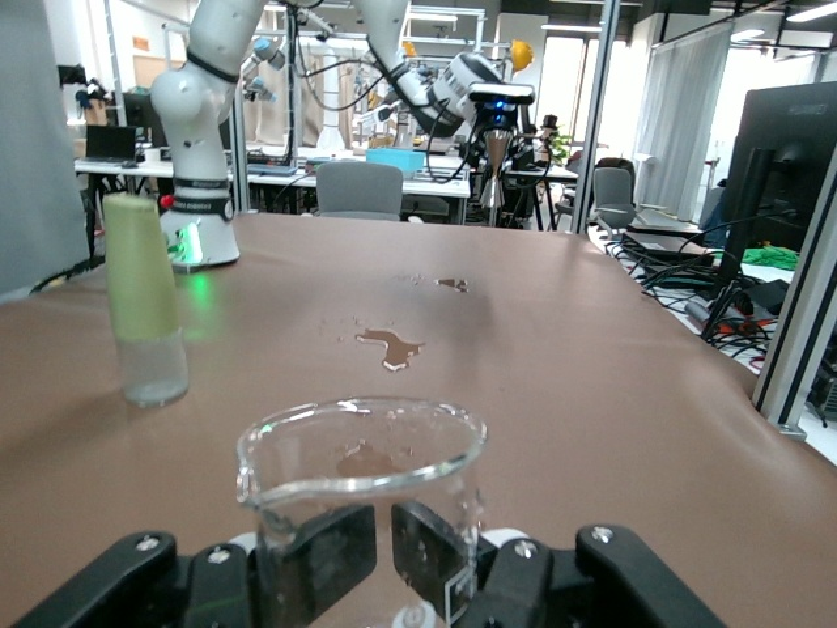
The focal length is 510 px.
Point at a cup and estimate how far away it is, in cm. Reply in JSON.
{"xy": [358, 487], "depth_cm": 9.7}
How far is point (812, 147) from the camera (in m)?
0.98
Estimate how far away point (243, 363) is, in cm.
70.8
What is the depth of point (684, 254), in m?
1.34
